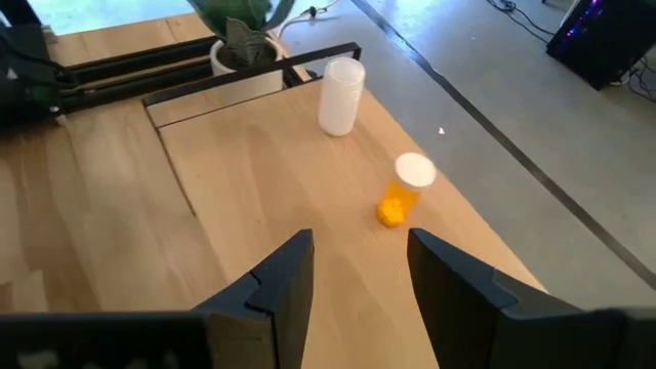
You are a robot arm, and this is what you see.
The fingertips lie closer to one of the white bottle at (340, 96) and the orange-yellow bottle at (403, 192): the orange-yellow bottle.
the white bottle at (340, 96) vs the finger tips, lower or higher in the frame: Higher.
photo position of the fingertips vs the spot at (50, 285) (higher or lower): Higher.
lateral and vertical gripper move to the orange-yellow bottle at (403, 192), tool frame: Right: 3.4 cm; down: 2.4 cm.
